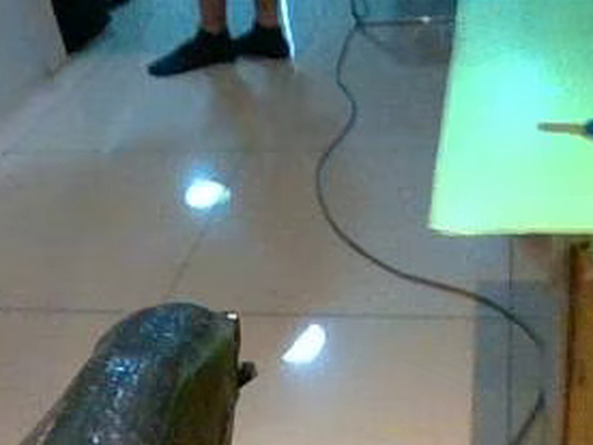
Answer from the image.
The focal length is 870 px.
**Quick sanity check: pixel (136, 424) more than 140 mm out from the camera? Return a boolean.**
false

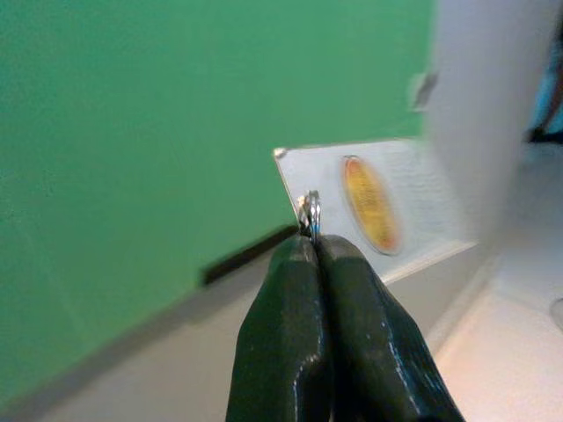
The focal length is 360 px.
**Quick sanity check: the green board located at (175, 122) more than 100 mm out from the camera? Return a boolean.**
true

